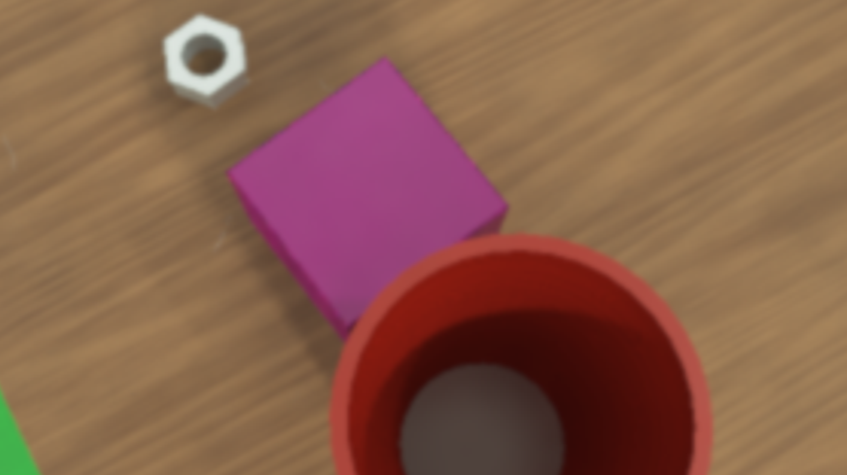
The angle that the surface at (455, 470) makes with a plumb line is 90°.
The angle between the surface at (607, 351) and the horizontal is 83°.
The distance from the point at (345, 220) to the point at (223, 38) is 0.076 meters.
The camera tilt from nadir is 14°.
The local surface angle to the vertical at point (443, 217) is 90°.
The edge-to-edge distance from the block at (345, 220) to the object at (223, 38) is 0.031 meters.
